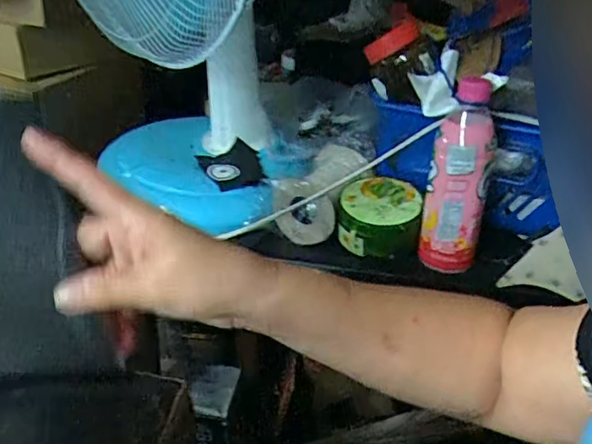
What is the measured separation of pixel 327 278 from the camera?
1.095 ft

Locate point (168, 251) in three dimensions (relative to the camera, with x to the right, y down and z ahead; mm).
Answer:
(-71, 16, 293)

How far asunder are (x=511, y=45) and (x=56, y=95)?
662 millimetres

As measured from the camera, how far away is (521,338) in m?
0.341

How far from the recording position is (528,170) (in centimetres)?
58.3

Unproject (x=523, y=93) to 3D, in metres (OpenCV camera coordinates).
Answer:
(0.240, -0.136, 0.560)

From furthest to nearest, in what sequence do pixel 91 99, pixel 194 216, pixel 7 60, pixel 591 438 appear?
pixel 91 99 > pixel 7 60 > pixel 194 216 > pixel 591 438

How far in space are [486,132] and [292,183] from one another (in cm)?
22.3

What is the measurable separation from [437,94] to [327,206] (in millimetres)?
173

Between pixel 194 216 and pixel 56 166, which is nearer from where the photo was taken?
pixel 56 166

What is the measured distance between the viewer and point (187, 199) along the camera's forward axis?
643 mm

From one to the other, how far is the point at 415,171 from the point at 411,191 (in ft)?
0.154

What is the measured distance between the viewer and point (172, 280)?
289 mm

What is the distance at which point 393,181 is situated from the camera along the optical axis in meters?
0.654

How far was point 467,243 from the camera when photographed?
573 mm

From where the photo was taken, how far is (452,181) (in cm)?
53.9

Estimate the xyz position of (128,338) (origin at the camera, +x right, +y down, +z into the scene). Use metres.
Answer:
(-0.103, 0.071, 0.326)

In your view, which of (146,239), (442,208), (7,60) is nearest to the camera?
(146,239)

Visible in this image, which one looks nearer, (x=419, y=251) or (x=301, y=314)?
(x=301, y=314)

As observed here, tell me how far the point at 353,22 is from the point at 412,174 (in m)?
0.805

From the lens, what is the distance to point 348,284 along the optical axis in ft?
1.124

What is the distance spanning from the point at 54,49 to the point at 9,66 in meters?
0.089

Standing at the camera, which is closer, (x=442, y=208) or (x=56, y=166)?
(x=56, y=166)
